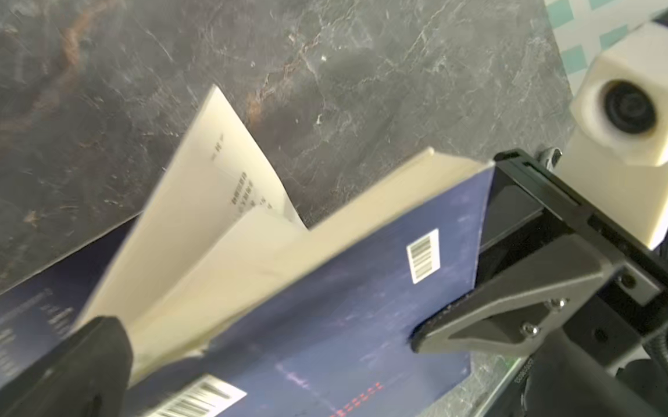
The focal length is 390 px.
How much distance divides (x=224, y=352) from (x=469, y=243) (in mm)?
86

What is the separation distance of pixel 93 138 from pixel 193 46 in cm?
10.8

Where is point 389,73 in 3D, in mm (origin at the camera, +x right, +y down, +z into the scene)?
(55, -129, 423)

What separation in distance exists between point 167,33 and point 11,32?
10.1 cm

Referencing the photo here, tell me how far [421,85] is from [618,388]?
407mm

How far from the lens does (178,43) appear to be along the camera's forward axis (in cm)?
29.9

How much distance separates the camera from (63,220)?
21.8 cm

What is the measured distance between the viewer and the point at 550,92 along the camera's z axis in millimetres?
605

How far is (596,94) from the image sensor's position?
0.161 m

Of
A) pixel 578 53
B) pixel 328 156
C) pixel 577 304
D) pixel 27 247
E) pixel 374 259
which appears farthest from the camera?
pixel 578 53

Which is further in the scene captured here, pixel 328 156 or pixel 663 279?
pixel 328 156

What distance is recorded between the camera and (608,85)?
0.156 metres

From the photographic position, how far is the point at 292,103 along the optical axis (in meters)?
0.346

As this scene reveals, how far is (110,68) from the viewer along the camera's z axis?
0.264 metres

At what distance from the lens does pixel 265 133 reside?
0.323 m

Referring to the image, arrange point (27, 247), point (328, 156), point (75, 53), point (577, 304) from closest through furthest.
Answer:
point (577, 304)
point (27, 247)
point (75, 53)
point (328, 156)

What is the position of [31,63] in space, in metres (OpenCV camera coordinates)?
(-0.190, -0.086, 0.233)

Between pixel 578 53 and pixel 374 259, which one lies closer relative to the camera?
pixel 374 259

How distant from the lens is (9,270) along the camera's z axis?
194 mm

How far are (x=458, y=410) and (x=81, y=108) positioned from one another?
0.407 m

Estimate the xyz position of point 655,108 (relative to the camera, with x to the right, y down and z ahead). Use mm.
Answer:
(106, -30, 145)

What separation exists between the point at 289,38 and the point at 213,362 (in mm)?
310
